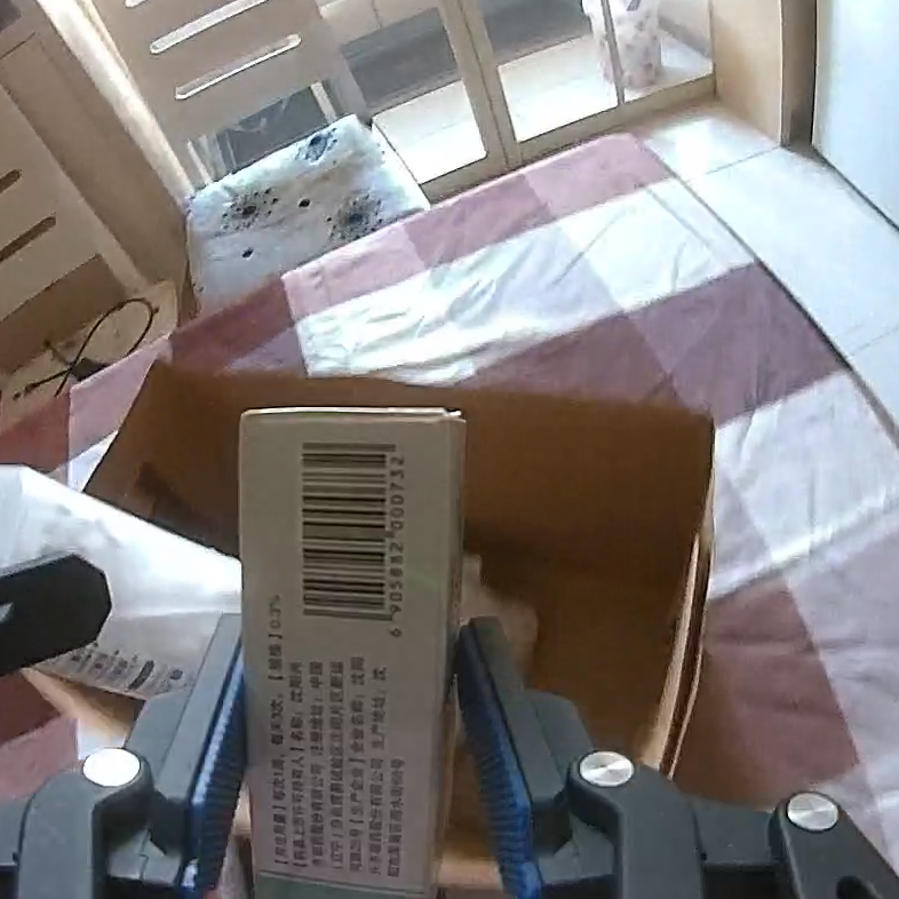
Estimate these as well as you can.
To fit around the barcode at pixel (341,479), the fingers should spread 0.013 m.
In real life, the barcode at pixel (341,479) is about 0.025 m long.
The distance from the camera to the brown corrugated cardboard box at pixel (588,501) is 0.262 m.
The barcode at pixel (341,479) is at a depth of 0.099 m.
